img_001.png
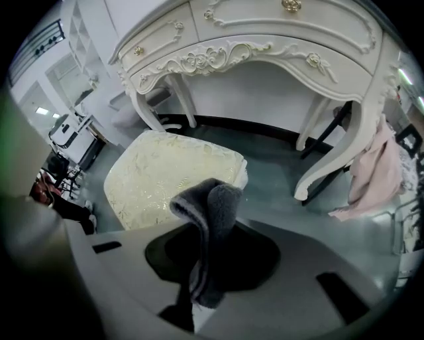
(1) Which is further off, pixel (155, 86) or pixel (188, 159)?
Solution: pixel (155, 86)
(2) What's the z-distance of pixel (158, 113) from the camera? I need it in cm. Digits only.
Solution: 108.7
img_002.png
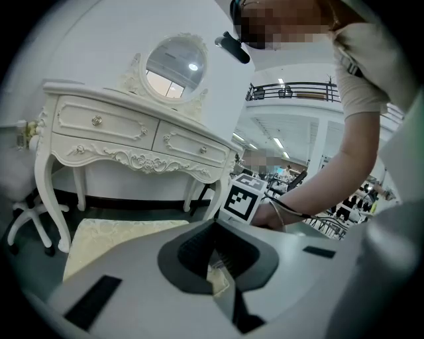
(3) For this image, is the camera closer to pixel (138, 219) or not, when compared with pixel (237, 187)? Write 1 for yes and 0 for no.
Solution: 0
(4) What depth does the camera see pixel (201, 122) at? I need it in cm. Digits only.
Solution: 79.8
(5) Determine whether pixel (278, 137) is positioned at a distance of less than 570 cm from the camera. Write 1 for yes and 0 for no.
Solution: 1
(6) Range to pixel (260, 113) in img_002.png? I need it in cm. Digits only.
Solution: 266.9
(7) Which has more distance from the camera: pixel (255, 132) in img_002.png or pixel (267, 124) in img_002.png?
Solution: pixel (255, 132) in img_002.png
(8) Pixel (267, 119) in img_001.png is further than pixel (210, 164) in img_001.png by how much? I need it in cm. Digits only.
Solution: 45.9
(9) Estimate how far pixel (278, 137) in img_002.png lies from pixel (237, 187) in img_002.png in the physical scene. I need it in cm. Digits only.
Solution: 492.7
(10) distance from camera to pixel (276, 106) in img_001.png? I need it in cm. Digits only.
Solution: 52.1
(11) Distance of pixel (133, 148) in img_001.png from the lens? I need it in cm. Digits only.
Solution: 24.3
